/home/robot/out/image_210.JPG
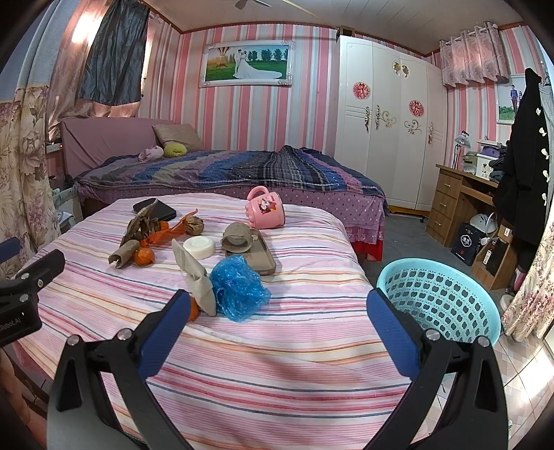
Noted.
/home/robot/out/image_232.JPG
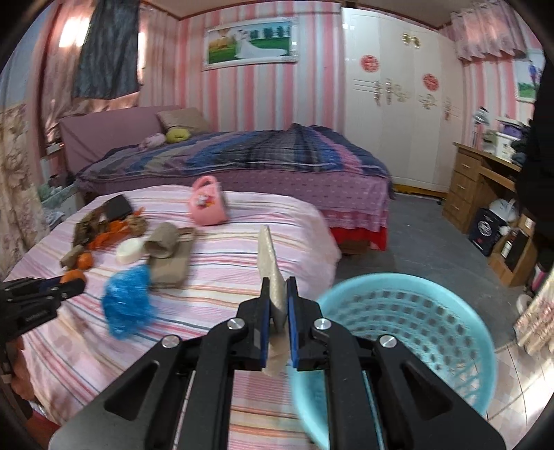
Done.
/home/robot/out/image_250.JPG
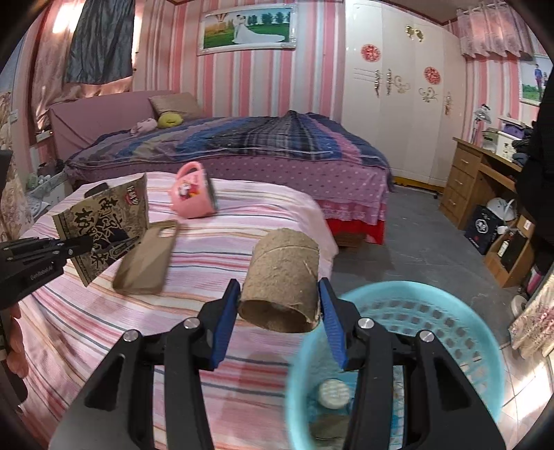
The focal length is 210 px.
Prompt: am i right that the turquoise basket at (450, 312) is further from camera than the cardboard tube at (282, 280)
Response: Yes

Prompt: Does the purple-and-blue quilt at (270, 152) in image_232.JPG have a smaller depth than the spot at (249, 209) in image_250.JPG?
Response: No

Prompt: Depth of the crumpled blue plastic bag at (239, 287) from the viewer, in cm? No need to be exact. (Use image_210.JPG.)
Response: 24 centimeters

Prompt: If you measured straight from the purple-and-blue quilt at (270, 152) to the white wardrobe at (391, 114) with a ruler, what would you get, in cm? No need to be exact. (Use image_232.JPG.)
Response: 170 centimeters

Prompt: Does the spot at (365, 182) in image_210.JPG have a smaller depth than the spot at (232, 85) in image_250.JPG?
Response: Yes

